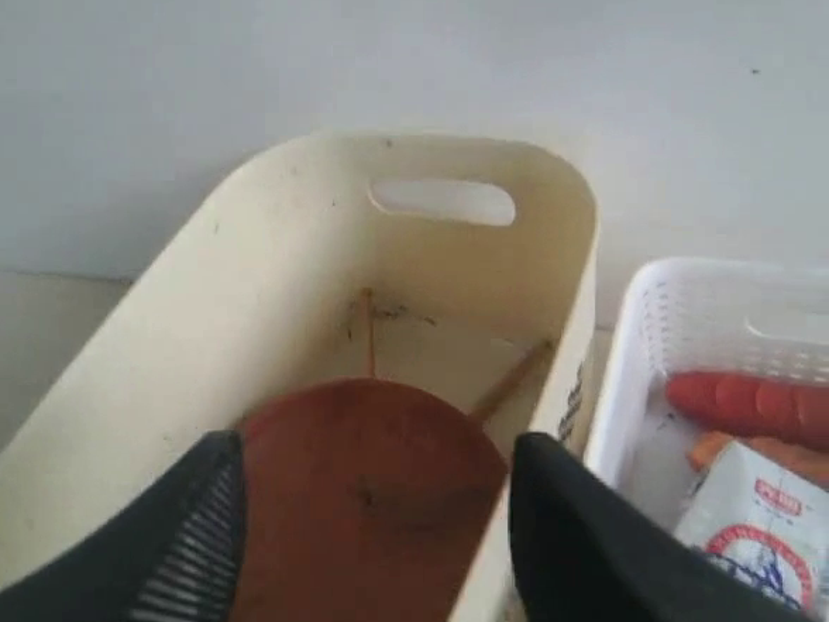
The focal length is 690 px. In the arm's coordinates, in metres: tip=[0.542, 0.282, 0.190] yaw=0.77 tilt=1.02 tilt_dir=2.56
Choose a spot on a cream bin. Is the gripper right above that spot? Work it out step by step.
Cream bin: at (281, 260)
Going straight down, the gripper lands at: (462, 577)
Offset right in the picture ≈ -0.097 m
Offset up in the picture ≈ 0.173 m
Picture right, in the arm's axes = (cos(yaw), sin(yaw)) = (cos(0.77), sin(0.77)) = (0.718, 0.696)
Picture up, in the arm's axes = (-sin(yaw), cos(yaw)) = (-0.696, 0.718)
Move = offset right × picture right + offset up × picture up = -0.097 × (0.718, 0.696) + 0.173 × (-0.696, 0.718) = (-0.190, 0.057) m
Target = tip + move = (0.542, 0.282) + (-0.190, 0.057) = (0.352, 0.339) m
Distance to move = √((-0.190)² + 0.057²) = 0.198 m
Lined up (within 0.02 m)? 0.198 ≥ 0.02, so no
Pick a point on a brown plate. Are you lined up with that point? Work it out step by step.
Brown plate: at (350, 540)
Going straight down, the gripper lands at: (462, 577)
Offset right in the picture ≈ -0.070 m
Offset up in the picture ≈ 0.044 m
Picture right, in the arm's axes = (cos(yaw), sin(yaw)) = (cos(0.77), sin(0.77)) = (0.718, 0.696)
Picture up, in the arm's axes = (-sin(yaw), cos(yaw)) = (-0.696, 0.718)
Move = offset right × picture right + offset up × picture up = -0.070 × (0.718, 0.696) + 0.044 × (-0.696, 0.718) = (-0.081, -0.017) m
Target = tip + move = (0.542, 0.282) + (-0.081, -0.017) = (0.461, 0.265) m
Distance to move = √((-0.081)² + (-0.017)²) = 0.083 m
Lined up (within 0.02 m)? 0.083 ≥ 0.02, so no
